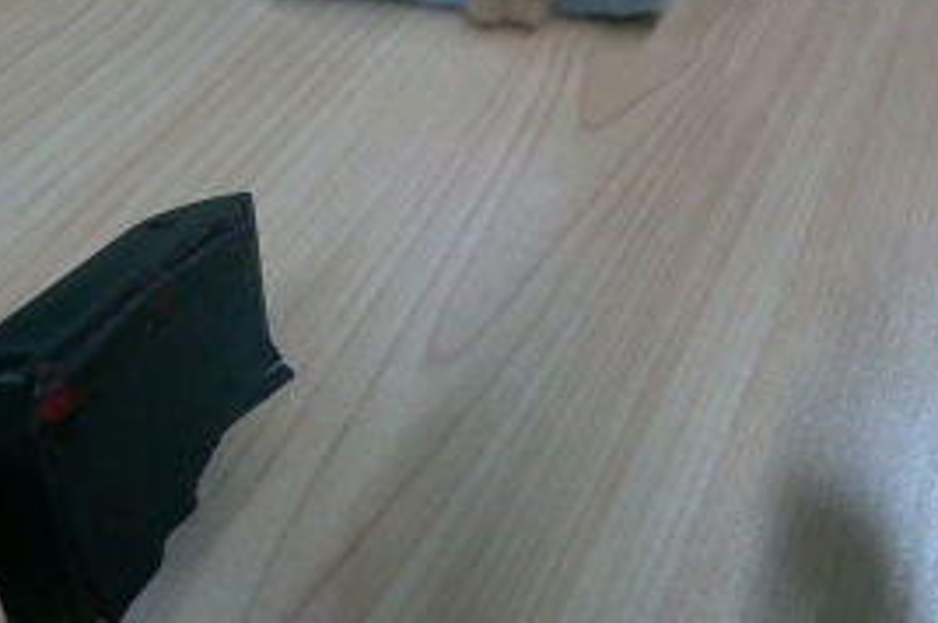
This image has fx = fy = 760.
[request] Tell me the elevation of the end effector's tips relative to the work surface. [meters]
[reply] 0.021 meters
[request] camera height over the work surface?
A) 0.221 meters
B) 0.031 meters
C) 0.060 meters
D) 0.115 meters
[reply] D) 0.115 meters
